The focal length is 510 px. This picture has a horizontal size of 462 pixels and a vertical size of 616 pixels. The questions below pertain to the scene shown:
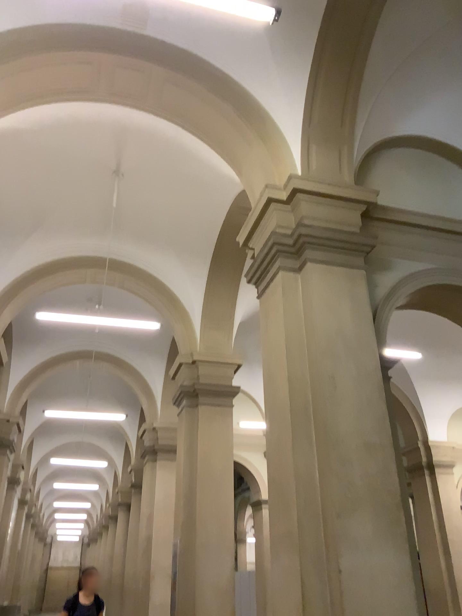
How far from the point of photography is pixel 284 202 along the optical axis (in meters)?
4.62

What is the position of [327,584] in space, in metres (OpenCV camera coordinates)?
(0.62, 1.80, 3.33)

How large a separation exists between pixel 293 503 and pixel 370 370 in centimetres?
116

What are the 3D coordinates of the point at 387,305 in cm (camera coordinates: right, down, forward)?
(139, -1, 459)

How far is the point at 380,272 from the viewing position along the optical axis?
4719 mm

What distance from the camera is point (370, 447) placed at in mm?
3668

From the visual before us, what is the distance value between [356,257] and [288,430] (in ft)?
5.35

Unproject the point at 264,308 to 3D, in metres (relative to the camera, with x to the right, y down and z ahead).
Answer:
(0.29, 0.01, 4.56)

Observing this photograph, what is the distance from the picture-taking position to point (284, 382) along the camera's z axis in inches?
159

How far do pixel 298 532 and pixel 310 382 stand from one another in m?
1.04

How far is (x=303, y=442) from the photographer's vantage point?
12.3 feet

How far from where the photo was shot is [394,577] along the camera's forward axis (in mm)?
3275

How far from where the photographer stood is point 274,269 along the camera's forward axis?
14.9 ft

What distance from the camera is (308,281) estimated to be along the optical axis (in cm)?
422

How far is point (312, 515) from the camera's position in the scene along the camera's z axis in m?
3.55

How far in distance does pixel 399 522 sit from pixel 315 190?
2.79 metres
